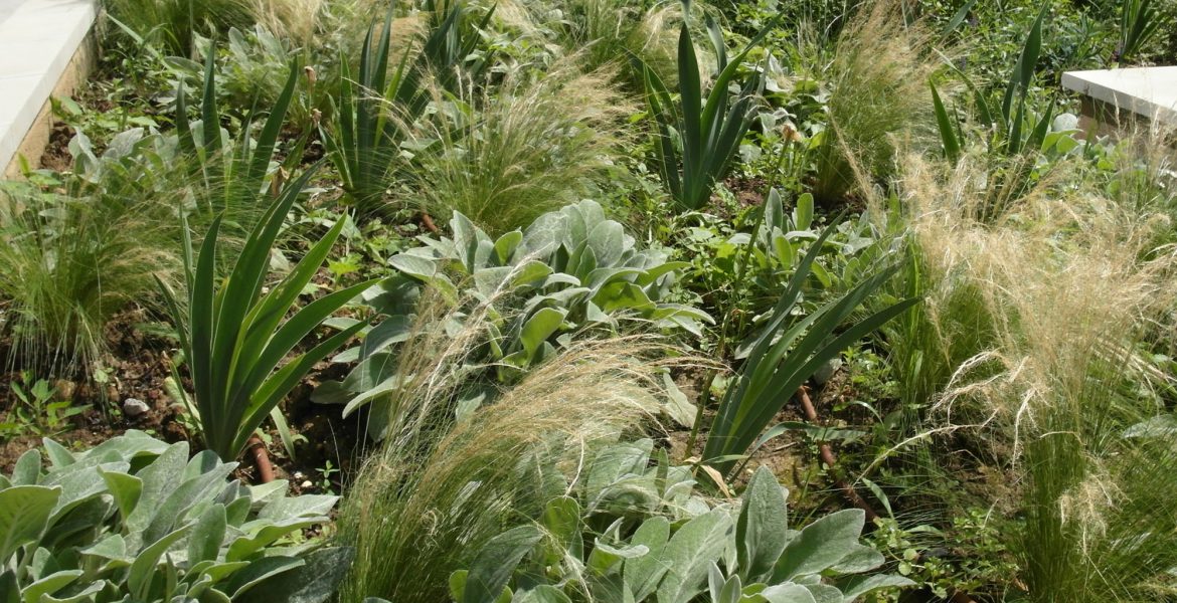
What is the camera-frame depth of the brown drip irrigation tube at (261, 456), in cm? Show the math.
Edge pixels: (253, 436), (269, 482)
Real size across the view: about 11.1 cm
Apparent size = sqrt((269 - 253)^2 + (482 - 436)^2) = 49 px
Focal length: about 1070 px
Distance = focal length * real size / apparent size = 1070 * 11.1 / 49 = 242.4 cm
